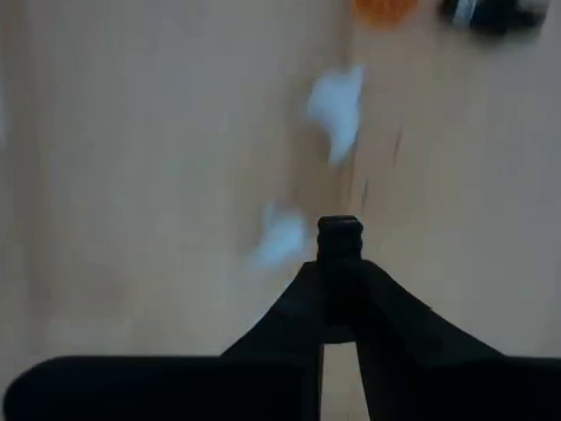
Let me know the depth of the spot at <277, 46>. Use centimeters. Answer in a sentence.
The estimated depth of the spot at <277, 46> from the camera is 14.1cm.

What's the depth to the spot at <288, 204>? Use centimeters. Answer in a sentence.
From the lens, the spot at <288, 204> is about 15.4cm away.

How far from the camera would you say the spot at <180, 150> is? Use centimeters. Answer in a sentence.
Relative to the camera, the spot at <180, 150> sits at a depth of 15.3cm.

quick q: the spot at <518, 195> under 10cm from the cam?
No

